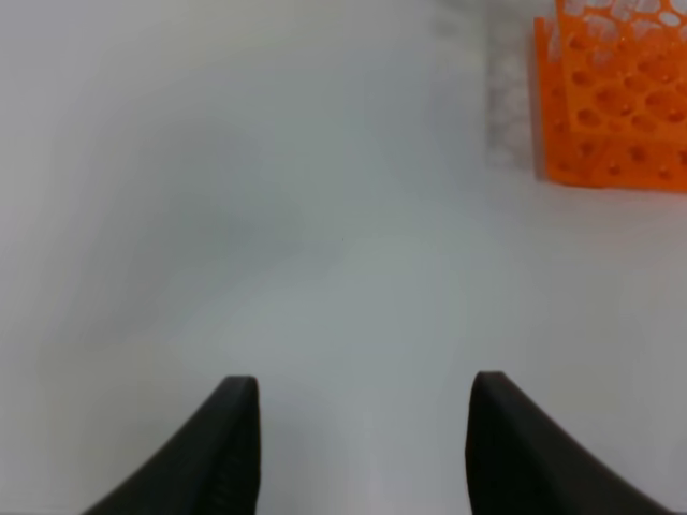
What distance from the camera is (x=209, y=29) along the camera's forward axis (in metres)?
0.525

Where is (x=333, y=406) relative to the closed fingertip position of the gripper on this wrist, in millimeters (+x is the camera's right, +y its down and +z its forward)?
(-12, 53, 251)

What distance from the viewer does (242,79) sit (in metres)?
0.500

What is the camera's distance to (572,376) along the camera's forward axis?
39.4 cm

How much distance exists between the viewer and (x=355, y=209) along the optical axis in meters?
0.445

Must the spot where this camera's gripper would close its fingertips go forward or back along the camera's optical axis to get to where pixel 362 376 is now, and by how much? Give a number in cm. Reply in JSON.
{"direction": "forward", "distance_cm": 26.1}

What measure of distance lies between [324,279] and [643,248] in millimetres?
218

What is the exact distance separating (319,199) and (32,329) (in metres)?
0.195

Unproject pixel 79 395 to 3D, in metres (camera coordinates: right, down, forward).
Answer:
(-0.150, 0.075, 0.368)

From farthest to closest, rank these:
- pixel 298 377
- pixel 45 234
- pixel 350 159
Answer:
pixel 350 159 > pixel 45 234 > pixel 298 377

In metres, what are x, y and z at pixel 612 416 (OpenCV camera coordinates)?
(0.154, 0.091, 0.383)

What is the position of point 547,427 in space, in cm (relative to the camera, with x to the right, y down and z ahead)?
(3.3, 2.8, 10.8)

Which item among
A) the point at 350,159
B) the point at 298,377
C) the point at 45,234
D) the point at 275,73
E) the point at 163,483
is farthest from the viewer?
the point at 275,73

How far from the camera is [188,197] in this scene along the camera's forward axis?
0.441 m

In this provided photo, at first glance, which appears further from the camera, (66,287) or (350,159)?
(350,159)

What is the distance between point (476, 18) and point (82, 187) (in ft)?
1.129

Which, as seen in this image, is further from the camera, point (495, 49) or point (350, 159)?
point (495, 49)

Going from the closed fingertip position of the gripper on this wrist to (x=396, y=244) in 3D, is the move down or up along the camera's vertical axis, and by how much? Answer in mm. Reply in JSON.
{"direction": "up", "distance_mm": 41}

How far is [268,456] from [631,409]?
213 millimetres

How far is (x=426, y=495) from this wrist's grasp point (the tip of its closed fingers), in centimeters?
25.2

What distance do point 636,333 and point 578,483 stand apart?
34.9cm

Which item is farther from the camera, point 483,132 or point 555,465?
point 483,132

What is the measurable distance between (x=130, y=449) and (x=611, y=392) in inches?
13.99

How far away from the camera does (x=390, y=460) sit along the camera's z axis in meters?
0.361

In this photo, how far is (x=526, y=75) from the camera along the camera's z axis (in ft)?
1.717

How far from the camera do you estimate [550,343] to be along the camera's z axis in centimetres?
40.5

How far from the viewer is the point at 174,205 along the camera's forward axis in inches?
17.18
